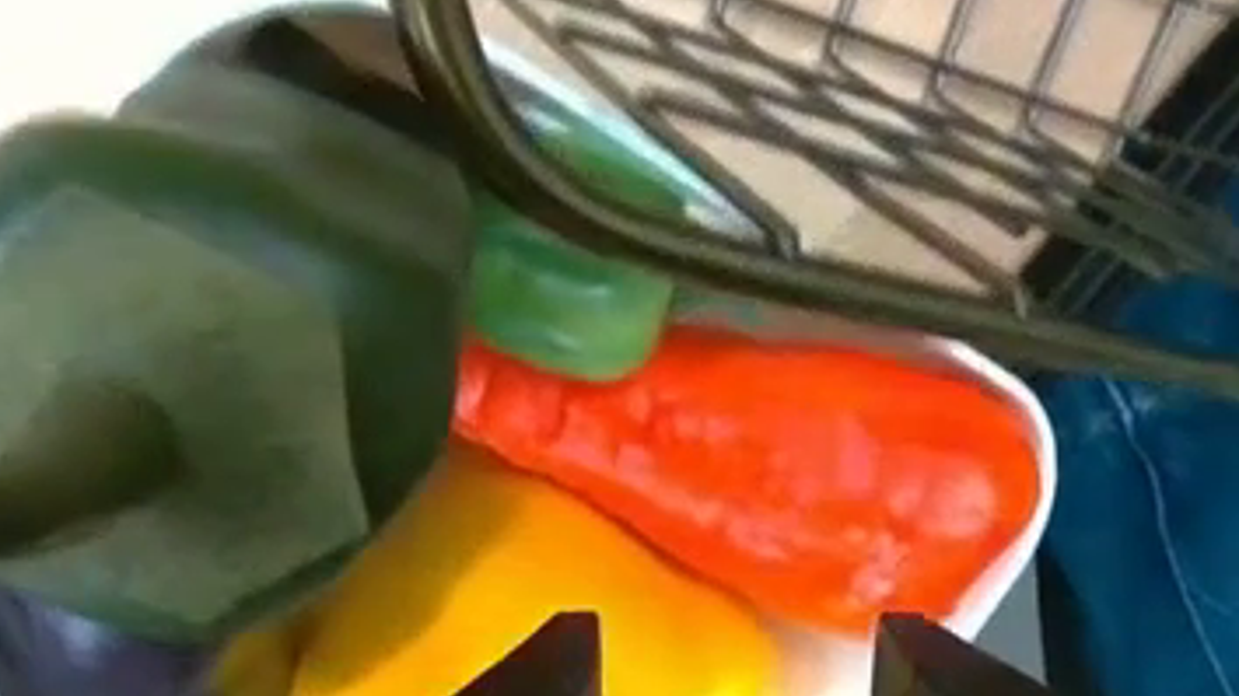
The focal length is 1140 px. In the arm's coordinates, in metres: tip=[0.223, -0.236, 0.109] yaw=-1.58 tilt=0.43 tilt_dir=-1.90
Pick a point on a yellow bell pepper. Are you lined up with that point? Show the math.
Yellow bell pepper: at (498, 554)
Going straight down, the gripper lands at: (495, 412)
Gap right in the picture ~ -0.003 m
Gap up in the picture ~ -0.019 m
Picture right, in the arm's axes = (cos(yaw), sin(yaw)) = (cos(-1.58), sin(-1.58)) = (-0.009, -1.000)
Picture up, in the arm's axes = (-sin(yaw), cos(yaw)) = (1.000, -0.009)
Move = gap right * picture right + gap up * picture up = -0.003 * (-0.009, -1.000) + (-0.019) * (1.000, -0.009) = (-0.019, 0.003) m
Target = tip + move = (0.223, -0.236) + (-0.019, 0.003) = (0.204, -0.233) m
Length of the move = sqrt((-0.019)**2 + 0.003**2) = 0.019 m
Lined up (within 0.02 m)? 0.019 < 0.02, so yes
